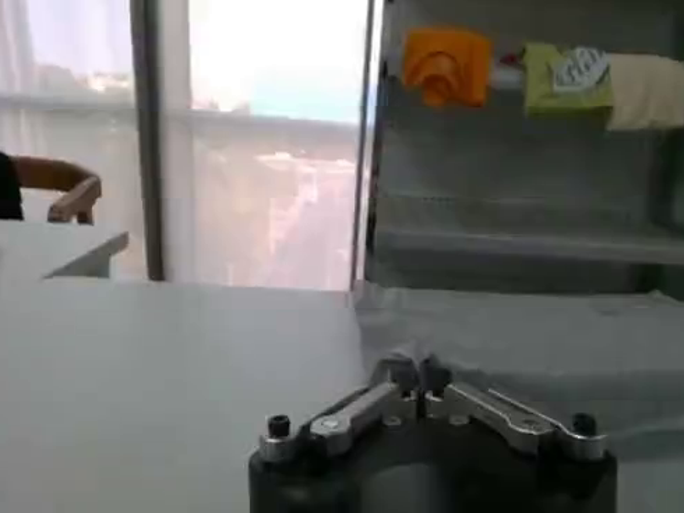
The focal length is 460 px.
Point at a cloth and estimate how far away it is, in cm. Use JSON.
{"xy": [445, 52], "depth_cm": 92.7}
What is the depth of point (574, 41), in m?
1.34
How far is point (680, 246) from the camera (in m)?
1.17
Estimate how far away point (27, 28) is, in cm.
141.3
